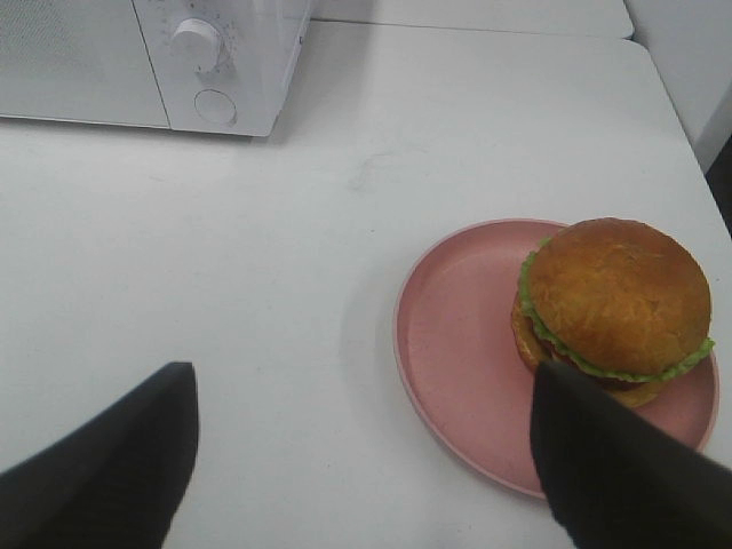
Question: So how far away from us is the burger at x=612, y=303 in this picture (centimetres)?
Answer: 30.7

Question: So how far away from us is pixel x=30, y=351 in this picture (centimetres)?
Answer: 39.3

Question: So how far away from us is pixel x=158, y=461 in this picture (centimetres)?
Answer: 9.7

Question: So how far away from us is the pink plate at x=458, y=343 in this picture (centimetres)?
Answer: 39.1

